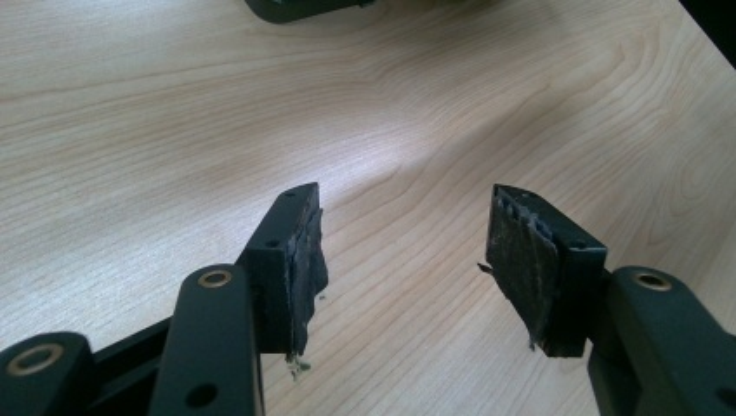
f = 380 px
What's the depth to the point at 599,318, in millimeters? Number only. 74
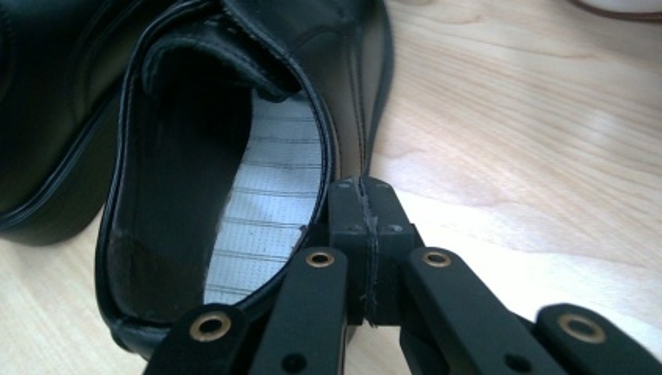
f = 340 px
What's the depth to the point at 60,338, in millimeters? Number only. 192
